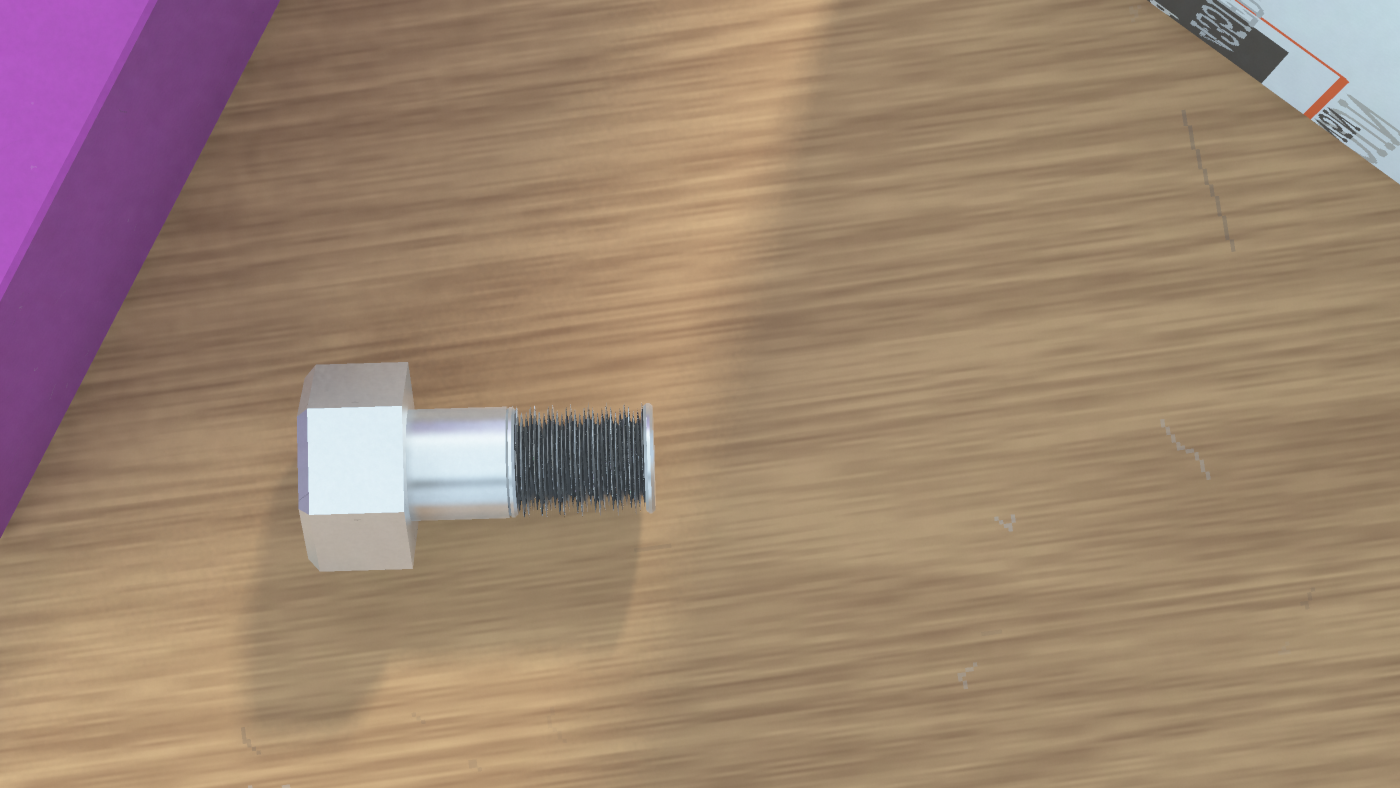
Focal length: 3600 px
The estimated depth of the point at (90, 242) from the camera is 47.5 cm.
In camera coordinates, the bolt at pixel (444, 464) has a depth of 49.2 cm.
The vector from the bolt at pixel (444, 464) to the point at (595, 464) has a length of 2.1 cm.
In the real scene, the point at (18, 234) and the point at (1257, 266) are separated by 17.8 cm, point to point.
